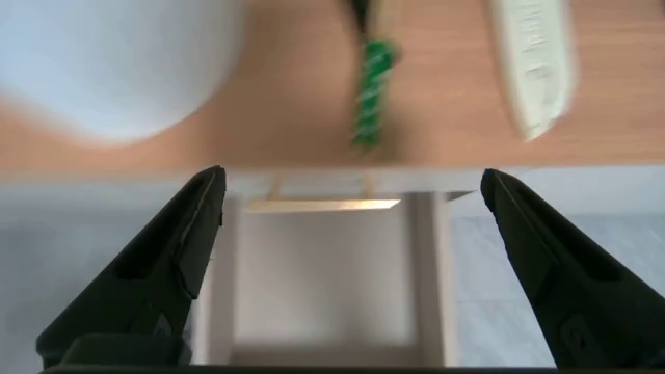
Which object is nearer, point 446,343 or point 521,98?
point 521,98

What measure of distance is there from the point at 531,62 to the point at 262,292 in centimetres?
52.0

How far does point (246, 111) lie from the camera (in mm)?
234

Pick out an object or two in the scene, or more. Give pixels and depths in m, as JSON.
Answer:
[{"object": "chopsticks", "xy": [370, 88], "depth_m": 0.231}, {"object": "knife", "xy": [532, 62], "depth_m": 0.236}]

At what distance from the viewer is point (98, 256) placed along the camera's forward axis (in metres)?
0.966

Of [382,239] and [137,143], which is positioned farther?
[382,239]

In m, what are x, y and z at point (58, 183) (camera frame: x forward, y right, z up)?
(0.229, -0.184, 0.002)

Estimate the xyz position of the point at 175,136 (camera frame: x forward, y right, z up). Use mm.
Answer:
(230, -105, 34)

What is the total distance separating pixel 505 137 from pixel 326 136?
123 mm

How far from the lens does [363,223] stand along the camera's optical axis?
2.015 feet

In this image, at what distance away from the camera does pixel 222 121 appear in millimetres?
232

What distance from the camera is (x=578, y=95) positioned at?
0.797 ft

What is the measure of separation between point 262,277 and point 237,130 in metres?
0.422

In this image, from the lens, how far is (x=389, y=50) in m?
0.237

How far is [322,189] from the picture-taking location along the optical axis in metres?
0.280

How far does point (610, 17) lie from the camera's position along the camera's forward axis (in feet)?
0.853

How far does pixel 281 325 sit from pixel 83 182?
0.440 m

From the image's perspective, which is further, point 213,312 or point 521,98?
point 213,312
